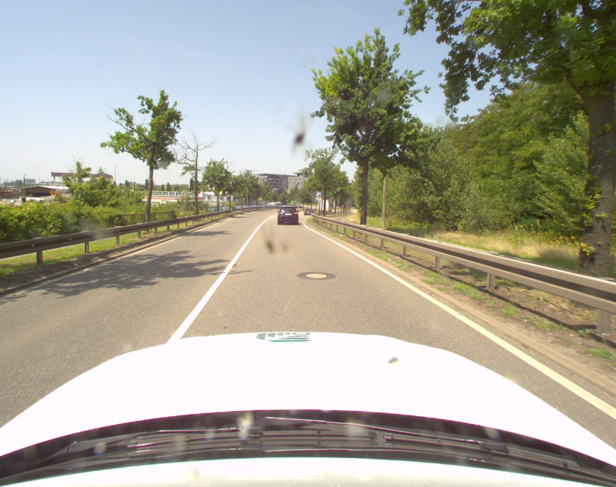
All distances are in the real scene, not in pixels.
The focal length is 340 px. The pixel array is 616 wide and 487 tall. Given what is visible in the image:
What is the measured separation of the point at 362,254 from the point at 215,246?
18.0 ft

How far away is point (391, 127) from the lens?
15318 mm

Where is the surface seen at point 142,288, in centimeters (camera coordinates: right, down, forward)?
(-318, 84, 634)

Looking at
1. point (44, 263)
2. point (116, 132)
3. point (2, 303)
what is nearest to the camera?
point (2, 303)

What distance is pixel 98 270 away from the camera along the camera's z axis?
25.9 feet

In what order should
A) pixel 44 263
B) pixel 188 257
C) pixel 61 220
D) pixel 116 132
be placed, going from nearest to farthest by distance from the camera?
pixel 44 263
pixel 188 257
pixel 61 220
pixel 116 132

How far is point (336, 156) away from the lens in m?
27.7

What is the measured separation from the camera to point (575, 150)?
1456cm

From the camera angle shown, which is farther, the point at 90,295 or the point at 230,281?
the point at 230,281

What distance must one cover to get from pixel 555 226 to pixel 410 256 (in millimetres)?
9292

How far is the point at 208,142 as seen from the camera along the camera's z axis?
2719cm

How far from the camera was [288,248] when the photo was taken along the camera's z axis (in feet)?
40.6

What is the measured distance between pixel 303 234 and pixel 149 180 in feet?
27.0

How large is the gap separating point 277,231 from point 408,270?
12.7 metres

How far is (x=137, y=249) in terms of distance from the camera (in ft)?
37.3

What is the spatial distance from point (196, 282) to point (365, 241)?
8.72m

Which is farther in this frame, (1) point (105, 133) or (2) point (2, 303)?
(1) point (105, 133)

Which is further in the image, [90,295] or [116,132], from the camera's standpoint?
[116,132]

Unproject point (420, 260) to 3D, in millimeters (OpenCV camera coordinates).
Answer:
(2931, 407, 9351)

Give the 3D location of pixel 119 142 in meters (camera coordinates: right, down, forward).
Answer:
(-8.53, -4.48, 14.14)

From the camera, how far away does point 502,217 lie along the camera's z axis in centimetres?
2024

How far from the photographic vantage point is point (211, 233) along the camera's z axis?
18371 millimetres

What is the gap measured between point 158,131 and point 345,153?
29.9ft
